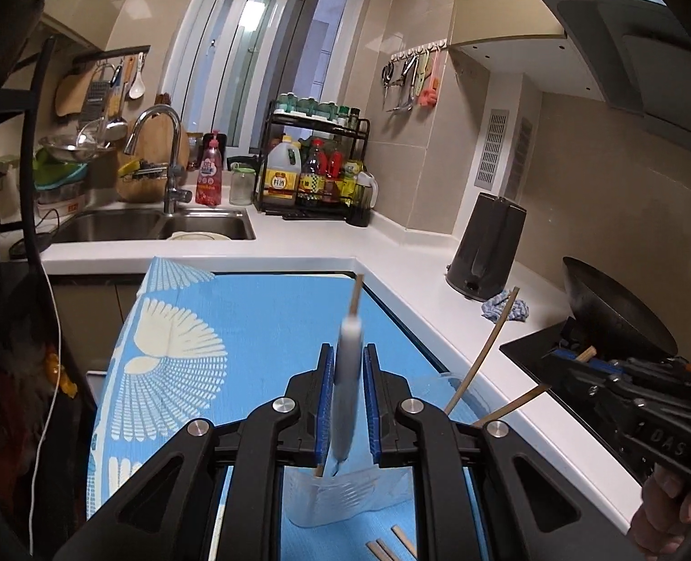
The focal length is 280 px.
The sink seen at column 145, row 223 and the blue mat seen at column 240, row 331: which of them is farther from the lens?
=> It's the sink.
What depth would a depth sensor at the camera report for the white counter seen at column 440, row 294? Roughly is fine.
=> 593 millimetres from the camera.
I'm trying to figure out if the grey handle seen at column 346, row 395 or the black knife block seen at column 485, row 245 is closer to the camera. Which?
=> That's the grey handle.
What depth would a depth sensor at the camera report for the surface at column 207, row 391? Roughly is fine.
=> It's roughly 300 millimetres from the lens.
The surface at column 476, row 283 is how far from the camera? Roughly is fine.
=> Approximately 591 millimetres.
